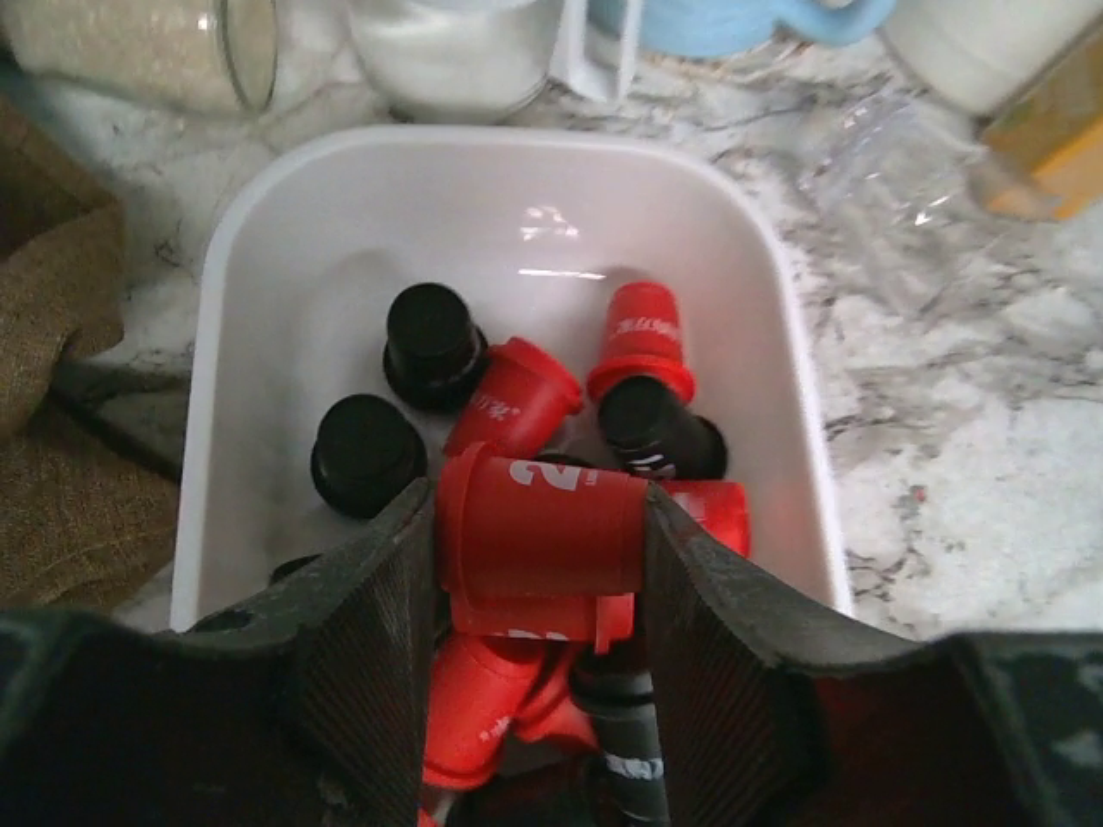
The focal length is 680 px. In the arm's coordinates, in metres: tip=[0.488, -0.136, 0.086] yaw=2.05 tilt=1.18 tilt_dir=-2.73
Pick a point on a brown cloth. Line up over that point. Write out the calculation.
Brown cloth: at (87, 517)
Going straight down, the gripper lands at: (522, 497)
Gap right in the image: about -0.105 m
Gap up in the image: about -0.002 m
Image right, in the arm's axes = (cos(yaw), sin(yaw)) = (cos(2.05), sin(2.05)) = (-0.461, 0.887)
Image up, in the arm's axes = (-sin(yaw), cos(yaw)) = (-0.887, -0.461)
Move = gap right * image right + gap up * image up = -0.105 * (-0.461, 0.887) + (-0.002) * (-0.887, -0.461) = (0.050, -0.092) m
New position = tip + move = (0.488, -0.136) + (0.050, -0.092) = (0.538, -0.228) m
Length of the move = sqrt(0.050^2 + (-0.092)^2) = 0.105 m
Lined up already (within 0.02 m)? 0.105 >= 0.02, so no
